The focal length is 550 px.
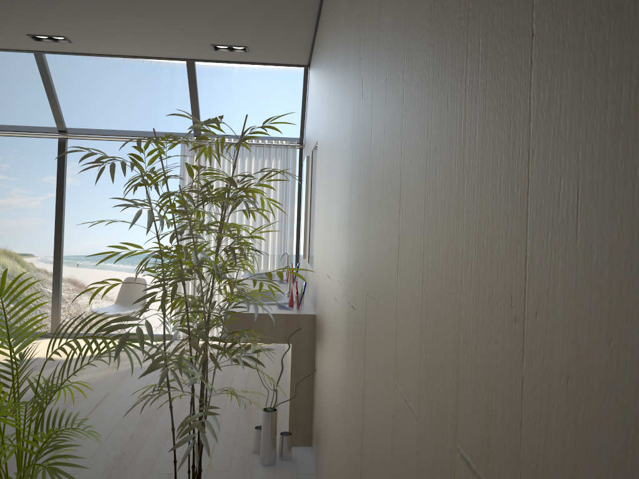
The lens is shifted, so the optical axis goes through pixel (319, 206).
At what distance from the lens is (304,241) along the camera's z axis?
183 inches

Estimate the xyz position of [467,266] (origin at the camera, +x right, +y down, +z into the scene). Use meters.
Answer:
(0.18, 0.07, 0.67)

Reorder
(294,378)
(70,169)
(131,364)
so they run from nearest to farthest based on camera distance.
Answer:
1. (131,364)
2. (294,378)
3. (70,169)

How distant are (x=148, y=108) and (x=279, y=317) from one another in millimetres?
13694

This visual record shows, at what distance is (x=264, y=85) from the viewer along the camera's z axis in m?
16.0

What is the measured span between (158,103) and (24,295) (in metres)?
6.24

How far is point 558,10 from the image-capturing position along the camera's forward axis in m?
0.47

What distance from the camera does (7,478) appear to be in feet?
6.62

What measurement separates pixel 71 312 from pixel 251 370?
12012 millimetres

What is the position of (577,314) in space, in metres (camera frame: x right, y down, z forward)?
(0.20, 0.08, 0.42)

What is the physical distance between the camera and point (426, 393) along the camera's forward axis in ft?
2.73

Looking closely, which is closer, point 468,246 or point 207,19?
point 468,246

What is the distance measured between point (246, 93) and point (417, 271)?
15.6m

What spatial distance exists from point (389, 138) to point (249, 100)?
50.1ft

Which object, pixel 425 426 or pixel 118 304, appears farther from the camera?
pixel 118 304

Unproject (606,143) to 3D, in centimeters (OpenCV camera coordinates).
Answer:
(20, -5, 39)

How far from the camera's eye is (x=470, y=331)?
655 mm

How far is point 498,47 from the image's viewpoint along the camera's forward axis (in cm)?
60

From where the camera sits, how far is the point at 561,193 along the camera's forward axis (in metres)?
0.45

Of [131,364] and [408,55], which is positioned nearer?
[408,55]

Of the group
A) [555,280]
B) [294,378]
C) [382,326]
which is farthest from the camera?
[294,378]

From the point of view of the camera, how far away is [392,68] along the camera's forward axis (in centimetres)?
118

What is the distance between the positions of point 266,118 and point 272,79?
1.16m
